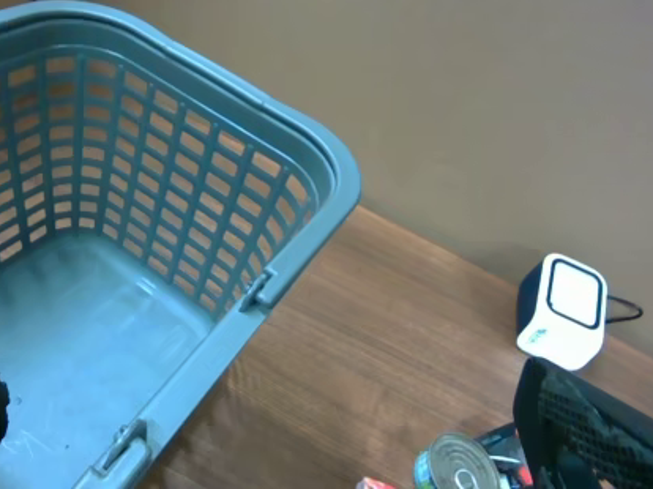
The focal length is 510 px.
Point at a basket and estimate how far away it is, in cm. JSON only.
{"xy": [51, 207], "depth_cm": 52.2}
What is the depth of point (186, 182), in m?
0.478
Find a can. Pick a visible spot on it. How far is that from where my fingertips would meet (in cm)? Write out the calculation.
Where the fingertips would meet: pixel (255, 387), depth ~ 9.5 cm
Can: pixel (455, 466), depth ~ 49.0 cm
Ahead = object depth - fingertip depth = 49.0 - 9.5 = 39.5 cm
Right of the fingertips ~ 18.9 cm
Down from the fingertips ~ 21.7 cm
Distance = sqrt(ahead**2 + right**2 + down**2) = sqrt(39.5**2 + 18.9**2 + 21.7**2) = 48.9 cm
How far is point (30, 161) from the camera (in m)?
0.470
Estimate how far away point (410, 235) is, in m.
0.773
